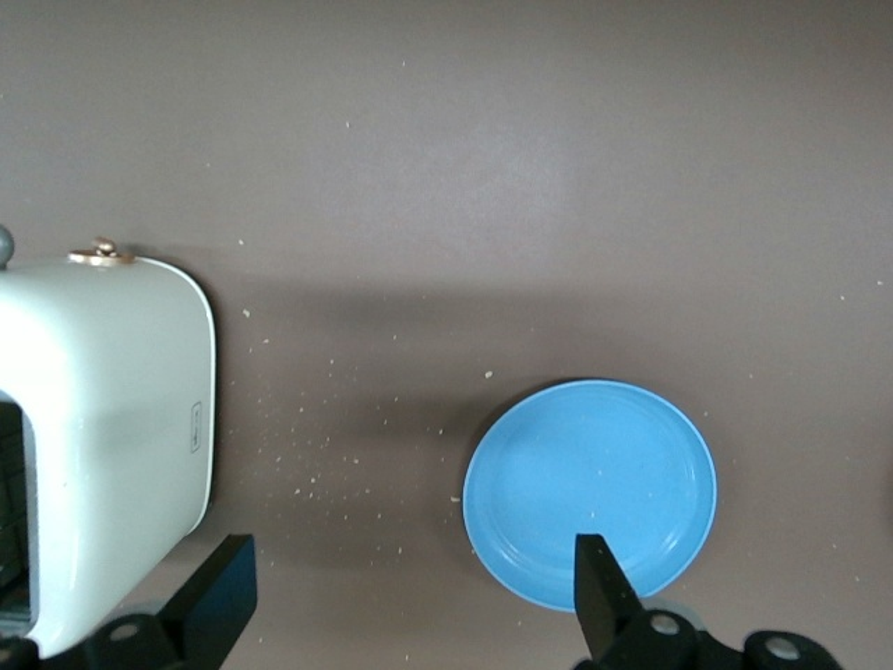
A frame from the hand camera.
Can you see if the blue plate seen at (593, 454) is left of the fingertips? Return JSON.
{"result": false}
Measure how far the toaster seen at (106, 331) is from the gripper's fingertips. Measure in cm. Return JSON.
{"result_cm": 23.3}
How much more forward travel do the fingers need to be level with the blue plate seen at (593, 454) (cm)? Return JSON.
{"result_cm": 26.6}
